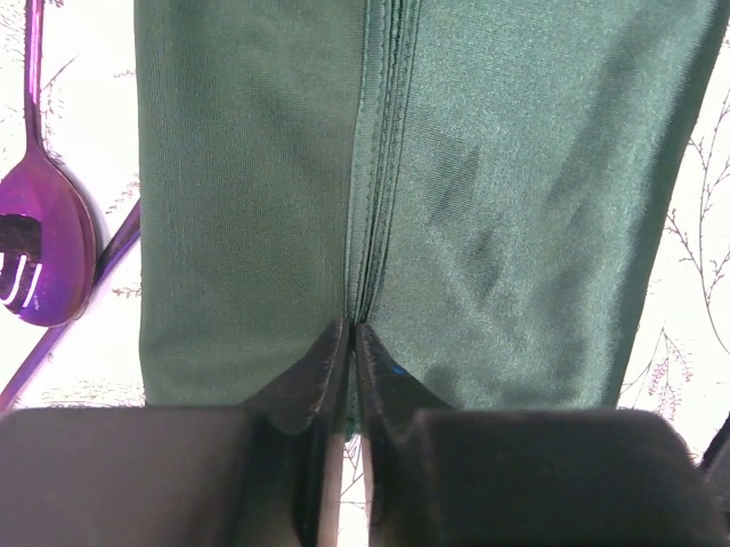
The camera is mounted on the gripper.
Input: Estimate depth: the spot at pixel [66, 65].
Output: 14.0cm.
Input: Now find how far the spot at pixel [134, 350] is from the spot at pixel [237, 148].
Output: 8.8cm.
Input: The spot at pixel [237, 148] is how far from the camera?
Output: 13.6cm.
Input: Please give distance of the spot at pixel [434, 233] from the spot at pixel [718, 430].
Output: 13.2cm.
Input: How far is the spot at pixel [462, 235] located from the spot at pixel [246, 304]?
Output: 7.4cm.
